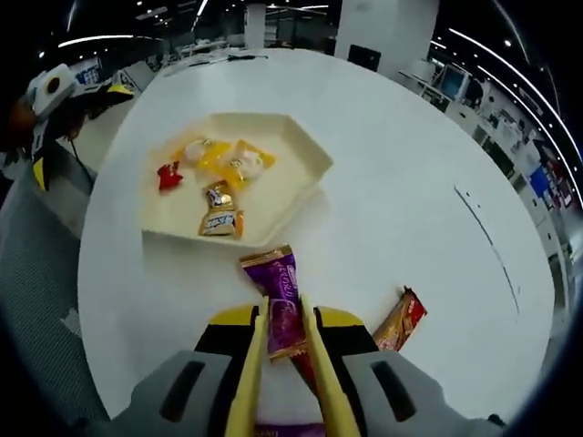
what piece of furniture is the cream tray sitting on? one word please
table

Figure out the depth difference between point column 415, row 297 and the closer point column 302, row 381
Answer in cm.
Roughly 2.6 cm farther from the camera.

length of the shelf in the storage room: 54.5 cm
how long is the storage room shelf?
54.5 cm

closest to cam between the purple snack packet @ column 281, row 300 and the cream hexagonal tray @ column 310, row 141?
Closer: the purple snack packet

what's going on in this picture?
a gripper with yellow fingers is reaching for a wrapped snack on a white table, with a cream tray of small wrapped treats nearby.

